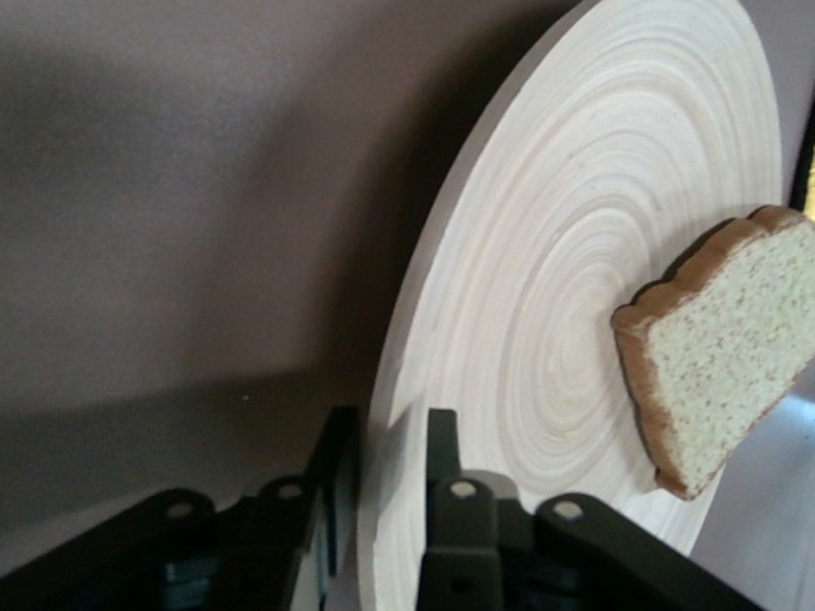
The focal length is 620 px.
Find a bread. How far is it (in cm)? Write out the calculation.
Position in the image: (731, 341)
Endpoints: (638, 426), (811, 222)
Size in the image = sqrt((811 - 638)^2 + (426 - 222)^2) = 267 px
Actual size ≈ 14.4 cm
Distance = focal length * actual size / size in the image = 620 * 14.4 / 267 = 33.4 cm
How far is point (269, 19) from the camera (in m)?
0.151
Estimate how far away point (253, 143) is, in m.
0.154
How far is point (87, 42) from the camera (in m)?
0.123
